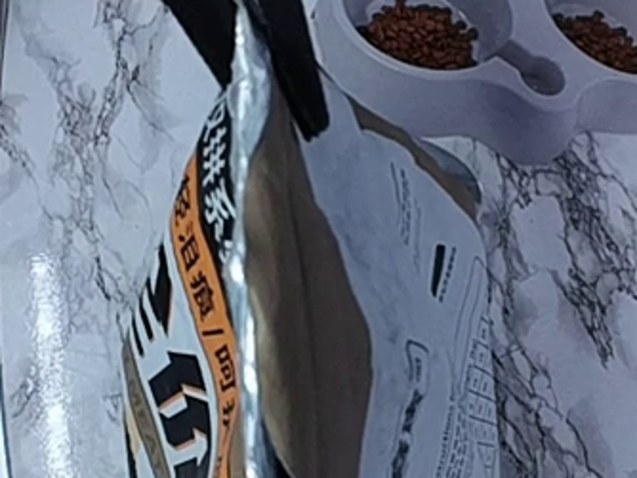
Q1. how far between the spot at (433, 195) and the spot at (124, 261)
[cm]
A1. 25.1

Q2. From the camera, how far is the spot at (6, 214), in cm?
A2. 41.2

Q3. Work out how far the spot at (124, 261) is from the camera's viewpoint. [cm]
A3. 40.4

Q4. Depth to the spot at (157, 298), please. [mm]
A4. 171

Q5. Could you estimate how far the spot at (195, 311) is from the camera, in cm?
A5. 15.2

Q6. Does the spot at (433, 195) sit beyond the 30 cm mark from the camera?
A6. no

